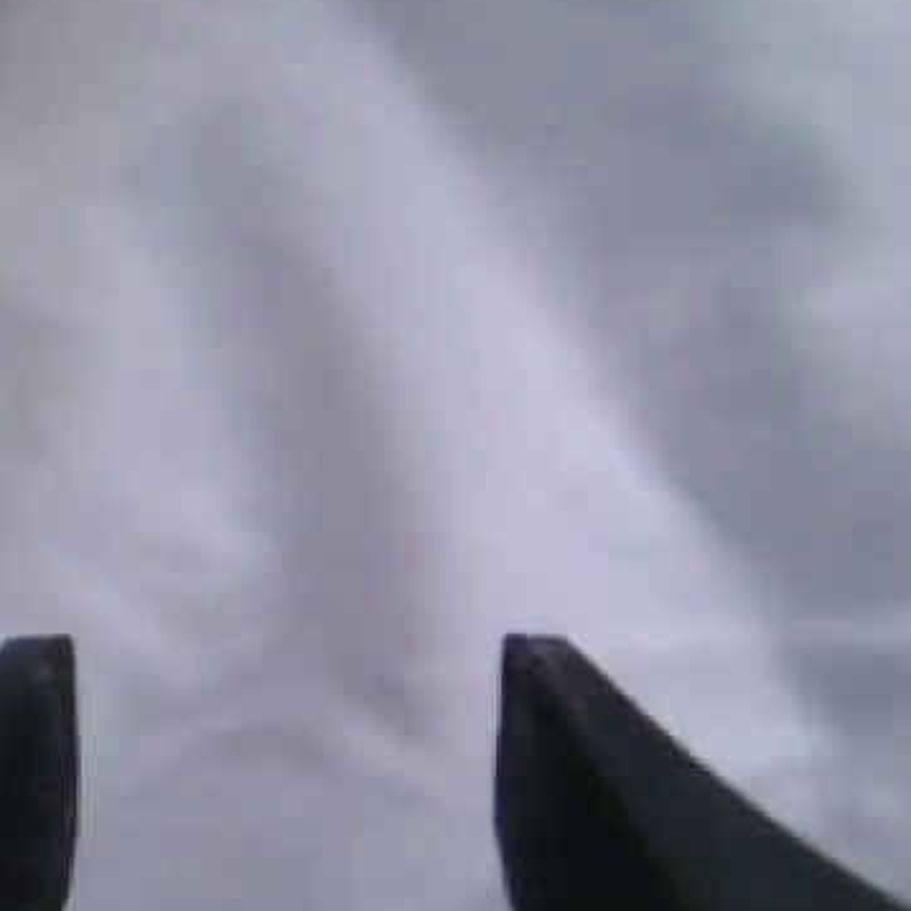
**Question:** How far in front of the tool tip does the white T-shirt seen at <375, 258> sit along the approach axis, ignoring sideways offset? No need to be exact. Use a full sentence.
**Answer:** The forward distance from the fingertips along the gripper's pointing direction to the white T-shirt seen at <375, 258> is 82 millimeters.

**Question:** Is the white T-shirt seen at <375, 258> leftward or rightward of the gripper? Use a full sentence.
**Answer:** Aligning the TCP with the white T-shirt seen at <375, 258> requires a shift to the right.

